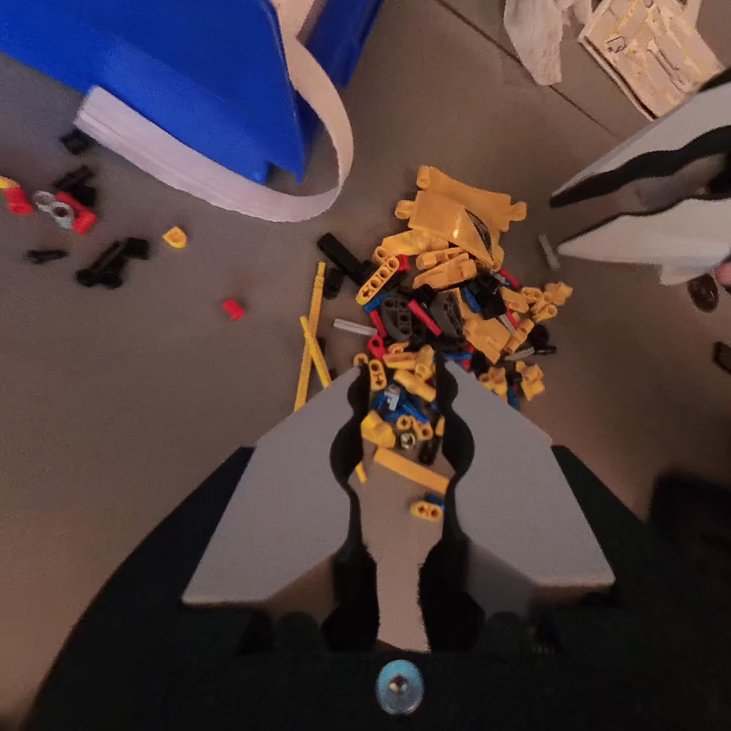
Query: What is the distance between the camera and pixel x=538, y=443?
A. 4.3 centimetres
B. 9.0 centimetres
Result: B. 9.0 centimetres
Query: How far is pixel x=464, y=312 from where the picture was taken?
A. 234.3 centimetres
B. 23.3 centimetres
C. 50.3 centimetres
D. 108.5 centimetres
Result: B. 23.3 centimetres
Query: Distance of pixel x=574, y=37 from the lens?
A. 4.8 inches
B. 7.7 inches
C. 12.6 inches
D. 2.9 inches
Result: C. 12.6 inches
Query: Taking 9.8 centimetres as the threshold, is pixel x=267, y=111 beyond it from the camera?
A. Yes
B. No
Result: A. Yes
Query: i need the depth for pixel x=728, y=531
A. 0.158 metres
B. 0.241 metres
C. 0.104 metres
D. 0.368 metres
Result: B. 0.241 metres
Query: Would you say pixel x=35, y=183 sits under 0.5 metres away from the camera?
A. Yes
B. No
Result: A. Yes
